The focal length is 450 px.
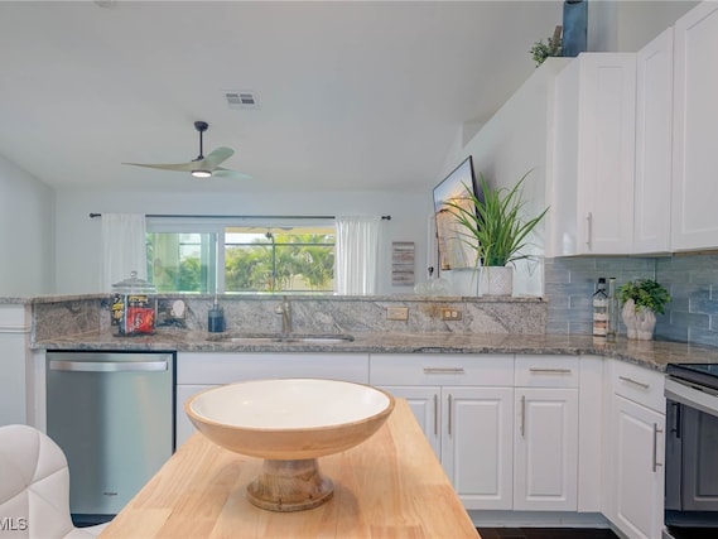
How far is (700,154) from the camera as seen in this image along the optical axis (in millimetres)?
1901

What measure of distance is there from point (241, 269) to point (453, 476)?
4.73 m

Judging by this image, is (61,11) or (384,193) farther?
(384,193)

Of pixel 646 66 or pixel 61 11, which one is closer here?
pixel 646 66

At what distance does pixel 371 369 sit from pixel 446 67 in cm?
269

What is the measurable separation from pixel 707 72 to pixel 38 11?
405cm

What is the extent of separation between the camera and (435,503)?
0.72 m

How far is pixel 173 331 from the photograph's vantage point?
255 centimetres

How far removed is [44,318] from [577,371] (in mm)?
2579

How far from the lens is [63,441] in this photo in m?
2.11

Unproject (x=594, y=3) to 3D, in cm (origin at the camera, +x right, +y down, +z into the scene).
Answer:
(143, -162, 279)

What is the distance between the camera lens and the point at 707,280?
7.54 ft

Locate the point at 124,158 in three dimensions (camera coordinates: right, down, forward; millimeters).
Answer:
(-2770, -1309, 5201)

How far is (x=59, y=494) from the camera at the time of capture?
105 cm

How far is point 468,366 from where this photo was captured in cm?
217

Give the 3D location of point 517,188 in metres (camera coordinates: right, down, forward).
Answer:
(1.03, -0.53, 2.96)

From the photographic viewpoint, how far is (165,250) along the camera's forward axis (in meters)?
6.18

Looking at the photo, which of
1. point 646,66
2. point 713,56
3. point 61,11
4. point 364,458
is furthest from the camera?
point 61,11

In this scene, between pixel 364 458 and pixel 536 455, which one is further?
pixel 536 455

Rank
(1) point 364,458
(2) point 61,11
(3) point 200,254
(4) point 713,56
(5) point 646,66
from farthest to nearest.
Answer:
1. (3) point 200,254
2. (2) point 61,11
3. (5) point 646,66
4. (4) point 713,56
5. (1) point 364,458

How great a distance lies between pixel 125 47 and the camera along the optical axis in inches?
135

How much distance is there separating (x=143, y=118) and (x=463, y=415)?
4.12 metres

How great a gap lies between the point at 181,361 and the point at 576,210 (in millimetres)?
2133
